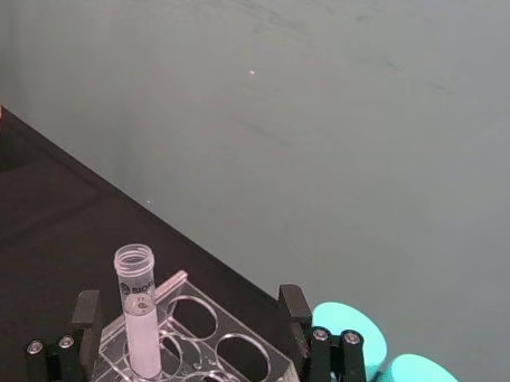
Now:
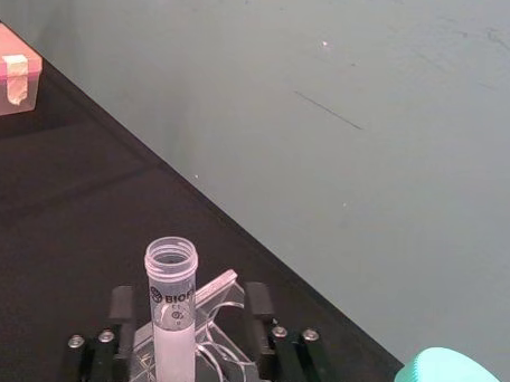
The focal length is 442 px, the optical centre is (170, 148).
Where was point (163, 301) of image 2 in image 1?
[131, 292]
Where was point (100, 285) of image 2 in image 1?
[72, 301]
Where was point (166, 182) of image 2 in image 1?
[121, 207]
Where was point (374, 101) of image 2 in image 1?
[298, 119]
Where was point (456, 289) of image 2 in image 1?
[384, 278]
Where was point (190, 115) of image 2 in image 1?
[137, 144]
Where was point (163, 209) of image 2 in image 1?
[121, 231]
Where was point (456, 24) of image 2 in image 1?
[356, 51]
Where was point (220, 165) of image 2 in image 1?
[169, 189]
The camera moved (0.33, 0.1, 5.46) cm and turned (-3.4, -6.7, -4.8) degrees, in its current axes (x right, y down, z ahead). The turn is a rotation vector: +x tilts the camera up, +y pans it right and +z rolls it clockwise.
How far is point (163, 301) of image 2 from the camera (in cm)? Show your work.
Same point in image 1: (131, 292)
Lens distortion: small
Corrected for the turn = (131, 292) rotated by (3.4, 6.7, 4.8) degrees = (172, 261)
Shift in y = 261 - 301 = -40 px
Pixels from centre = 261 - 148 = 113 px
Depth = (focal length × move down - pixels from centre × move ahead) / shift = (442 × 0.1 - 113 × 5.46) / (-40) = (44.2 - 616.98) / (-40) = -572.78 / (-40) = 14.3 cm
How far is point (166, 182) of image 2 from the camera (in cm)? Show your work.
Same point in image 1: (121, 207)
Lens distortion: small
Corrected for the turn = (121, 207) rotated by (3.4, 6.7, 4.8) degrees = (169, 178)
Shift in y = 178 - 182 = -4 px, too small to triangulate
Estimated depth ≈ 38.2 cm
